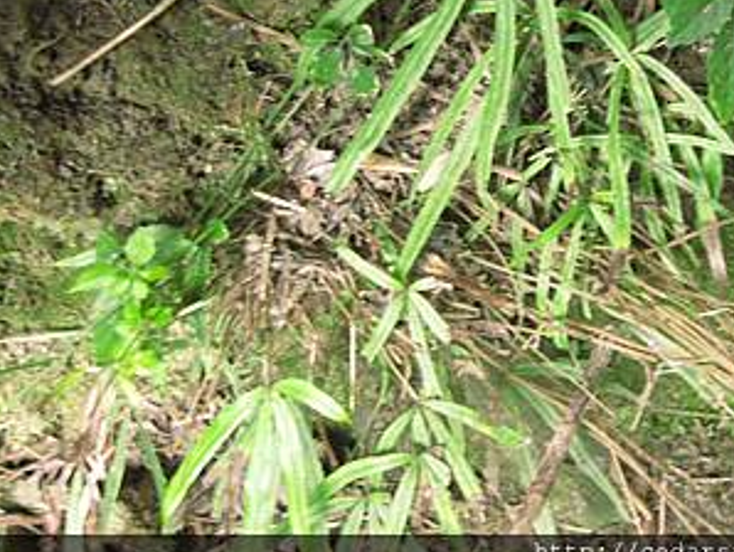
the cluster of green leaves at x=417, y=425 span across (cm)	8
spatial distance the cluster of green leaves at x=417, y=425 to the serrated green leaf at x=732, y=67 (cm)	20
